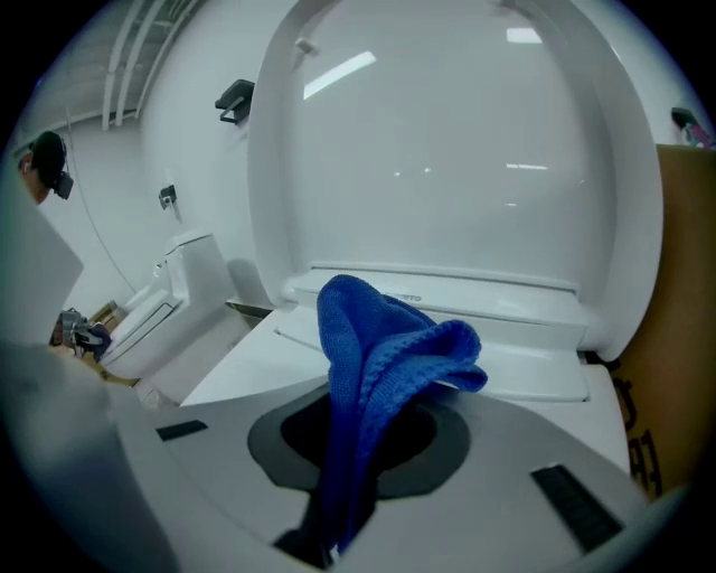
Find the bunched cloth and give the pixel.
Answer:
(380,358)

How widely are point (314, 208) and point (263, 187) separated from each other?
7.8cm

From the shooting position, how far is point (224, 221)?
75.2 cm

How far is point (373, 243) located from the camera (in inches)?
7.19

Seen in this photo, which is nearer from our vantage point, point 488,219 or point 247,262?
point 488,219

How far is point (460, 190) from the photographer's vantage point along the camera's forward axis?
4.90 inches

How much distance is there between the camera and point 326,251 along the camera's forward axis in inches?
8.48

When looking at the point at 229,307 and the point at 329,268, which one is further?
the point at 229,307

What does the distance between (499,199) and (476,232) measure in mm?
36

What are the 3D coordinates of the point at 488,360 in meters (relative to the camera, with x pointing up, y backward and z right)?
(-0.059, -0.111, 0.103)

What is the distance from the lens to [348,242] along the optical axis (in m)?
0.196

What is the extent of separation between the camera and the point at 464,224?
0.134 meters

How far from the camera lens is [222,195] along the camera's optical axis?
2.198 feet

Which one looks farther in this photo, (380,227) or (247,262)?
(247,262)

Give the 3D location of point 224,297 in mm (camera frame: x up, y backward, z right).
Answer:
(-44, -682, -661)

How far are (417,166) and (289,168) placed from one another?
17.0 centimetres

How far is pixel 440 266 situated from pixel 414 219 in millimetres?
53

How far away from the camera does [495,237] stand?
12.7cm
